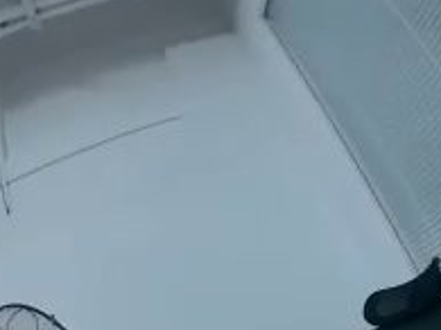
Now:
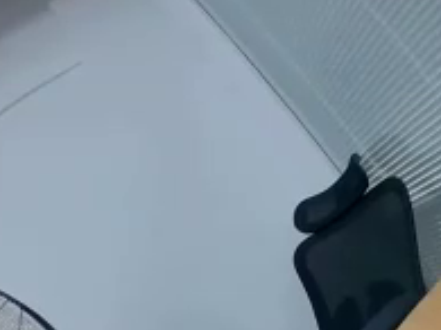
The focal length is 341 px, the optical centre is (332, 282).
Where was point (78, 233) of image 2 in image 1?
[150, 277]
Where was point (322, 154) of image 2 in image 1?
[400, 248]
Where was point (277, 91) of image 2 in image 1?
[367, 180]
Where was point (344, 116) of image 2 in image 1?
[428, 212]
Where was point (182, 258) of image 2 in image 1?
[245, 324]
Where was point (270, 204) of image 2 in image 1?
[341, 288]
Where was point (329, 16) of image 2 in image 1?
[433, 121]
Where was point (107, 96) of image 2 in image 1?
[204, 152]
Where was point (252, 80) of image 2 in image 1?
[345, 164]
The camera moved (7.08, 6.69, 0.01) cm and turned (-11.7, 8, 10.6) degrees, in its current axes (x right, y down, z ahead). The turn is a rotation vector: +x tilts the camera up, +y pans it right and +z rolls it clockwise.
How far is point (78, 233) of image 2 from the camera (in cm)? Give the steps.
Same point in image 1: (150, 277)
Lens distortion: too large to triangulate
Estimated depth ≈ 105.2 cm
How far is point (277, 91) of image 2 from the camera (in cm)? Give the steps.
Same point in image 1: (367, 180)
Lens distortion: too large to triangulate
Estimated depth ≈ 115.4 cm
